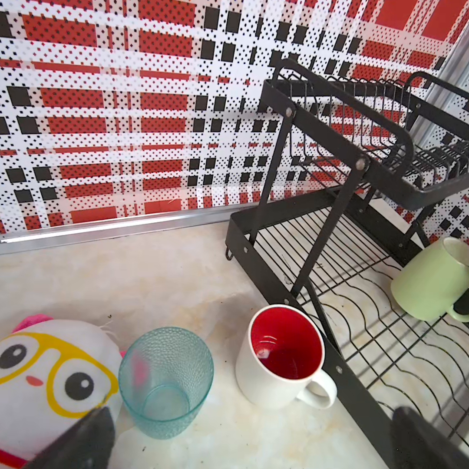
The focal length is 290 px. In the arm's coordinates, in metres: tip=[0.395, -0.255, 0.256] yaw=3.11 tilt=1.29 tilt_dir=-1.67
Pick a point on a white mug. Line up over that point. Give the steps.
White mug: at (280, 359)
Going straight down, the gripper lands: below the picture
Gap right in the picture ≈ 0.092 m
Gap up in the picture ≈ 0.153 m
Picture right, in the arm's axes = (cos(yaw), sin(yaw)) = (cos(3.11), sin(3.11)) = (-1.000, 0.032)
Picture up, in the arm's axes = (-sin(yaw), cos(yaw)) = (-0.032, -1.000)
Move = gap right · picture right + gap up · picture up = 0.092 · (-1.000, 0.032) + 0.153 · (-0.032, -1.000) = (-0.097, -0.150) m
Target = tip + move = (0.395, -0.255) + (-0.097, -0.150) = (0.298, -0.405) m
Distance to move = √((-0.097)² + (-0.150)²) = 0.179 m
Lined up before moving (within 0.02 m)? 0.179 ≥ 0.02, so no
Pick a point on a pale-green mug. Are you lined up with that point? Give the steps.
Pale-green mug: at (437, 277)
Going straight down, the gripper lands: below the picture
Gap right in the picture ≈ 0.298 m
Gap up in the picture ≈ 0.241 m
Picture right, in the arm's axes = (cos(yaw), sin(yaw)) = (cos(3.11), sin(3.11)) = (-1.000, 0.032)
Picture up, in the arm's axes = (-sin(yaw), cos(yaw)) = (-0.032, -1.000)
Move = gap right · picture right + gap up · picture up = 0.298 · (-1.000, 0.032) + 0.241 · (-0.032, -1.000) = (-0.306, -0.231) m
Target = tip + move = (0.395, -0.255) + (-0.306, -0.231) = (0.089, -0.486) m
Distance to move = √((-0.306)² + (-0.231)²) = 0.383 m
Lined up (within 0.02 m)? 0.383 ≥ 0.02, so no
